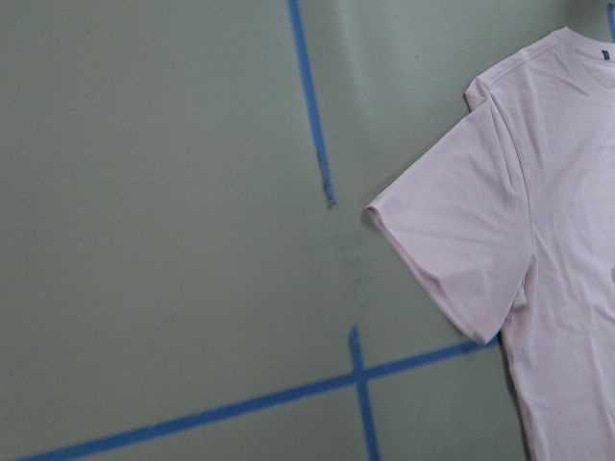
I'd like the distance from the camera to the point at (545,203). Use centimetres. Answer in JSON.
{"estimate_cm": 46.5}

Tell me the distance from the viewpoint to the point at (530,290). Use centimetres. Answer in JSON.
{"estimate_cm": 44.2}

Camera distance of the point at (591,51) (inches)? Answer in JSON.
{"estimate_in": 20.4}

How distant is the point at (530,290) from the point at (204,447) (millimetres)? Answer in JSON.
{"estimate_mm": 334}

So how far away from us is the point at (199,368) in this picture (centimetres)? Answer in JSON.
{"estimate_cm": 35.3}

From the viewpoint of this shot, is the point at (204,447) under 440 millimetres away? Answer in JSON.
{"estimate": true}

